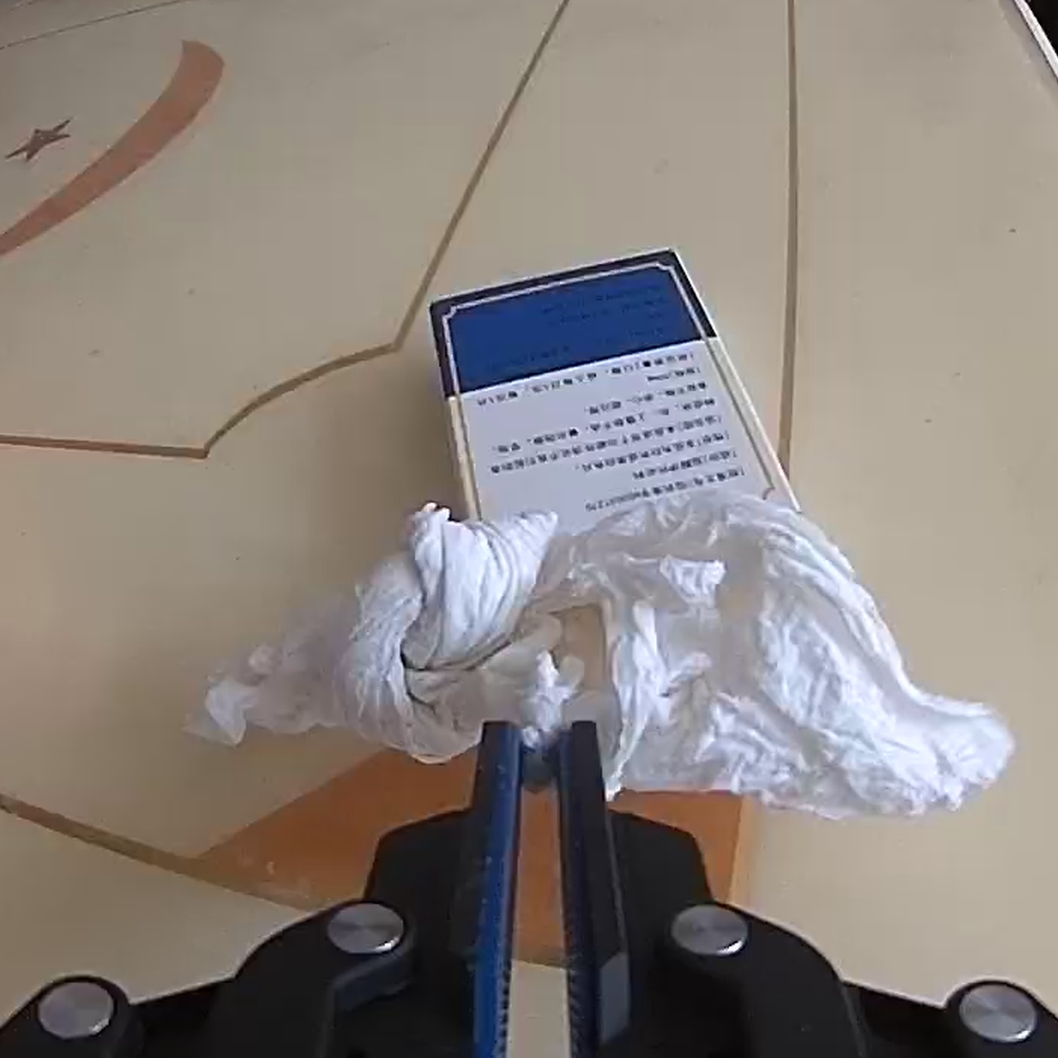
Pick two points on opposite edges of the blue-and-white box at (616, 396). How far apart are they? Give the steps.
Actual size ≈ 5.9 cm
Edge pixels: (451, 431), (733, 372)
Size in the image = sqrt((733 - 451)^2 + (431 - 372)^2) = 288 px
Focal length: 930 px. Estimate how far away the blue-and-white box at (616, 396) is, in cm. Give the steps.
Distance = focal length * actual size / size in the image = 930 * 5.9 / 288 = 19.1 cm
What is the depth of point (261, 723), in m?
0.157
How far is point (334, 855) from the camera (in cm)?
15.9
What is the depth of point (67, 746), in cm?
17.9
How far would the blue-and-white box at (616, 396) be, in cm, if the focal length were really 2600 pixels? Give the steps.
Distance = focal length * actual size / size in the image = 2600 * 5.9 / 288 = 53.3 cm
